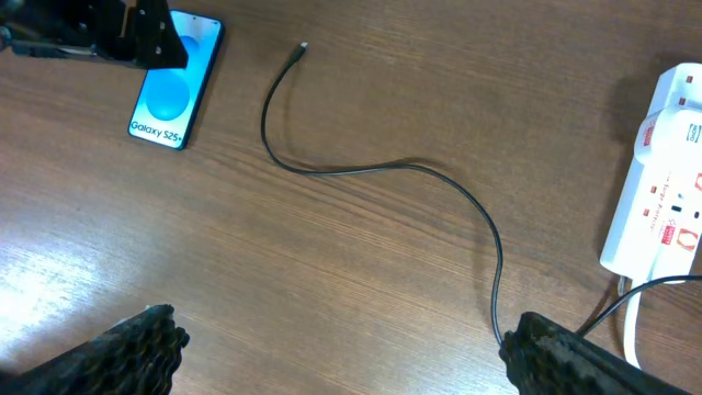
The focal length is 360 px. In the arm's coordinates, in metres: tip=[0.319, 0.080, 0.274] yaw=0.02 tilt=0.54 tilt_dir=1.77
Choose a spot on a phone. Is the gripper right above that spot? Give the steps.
Phone: pixel (161, 122)
Going straight down, the gripper lands at: (378, 258)
Offset right in the picture ≈ -0.249 m
Offset up in the picture ≈ 0.153 m
Picture right, in the arm's axes = (cos(yaw), sin(yaw)) = (cos(0.02), sin(0.02)) = (1.000, 0.020)
Picture up, in the arm's axes = (-sin(yaw), cos(yaw)) = (-0.020, 1.000)
Move = offset right · picture right + offset up · picture up = -0.249 · (1.000, 0.020) + 0.153 · (-0.020, 1.000) = (-0.252, 0.148) m
Target = tip + move = (0.319, 0.080) + (-0.252, 0.148) = (0.067, 0.228) m
Length of the move = √((-0.252)² + 0.148²) = 0.292 m
Lined up (within 0.02 m)? 0.292 ≥ 0.02, so no
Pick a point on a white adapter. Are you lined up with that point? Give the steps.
White adapter: pixel (649, 250)
Going straight down, the gripper lands at: (378, 258)
Offset right in the picture ≈ 0.250 m
Offset up in the picture ≈ 0.011 m
Picture right, in the arm's axes = (cos(yaw), sin(yaw)) = (cos(0.02), sin(0.02)) = (1.000, 0.020)
Picture up, in the arm's axes = (-sin(yaw), cos(yaw)) = (-0.020, 1.000)
Move = offset right · picture right + offset up · picture up = 0.250 · (1.000, 0.020) + 0.011 · (-0.020, 1.000) = (0.250, 0.016) m
Target = tip + move = (0.319, 0.080) + (0.250, 0.016) = (0.569, 0.096) m
Length of the move = √(0.250² + 0.016²) = 0.251 m
Lined up (within 0.02 m)? 0.251 ≥ 0.02, so no
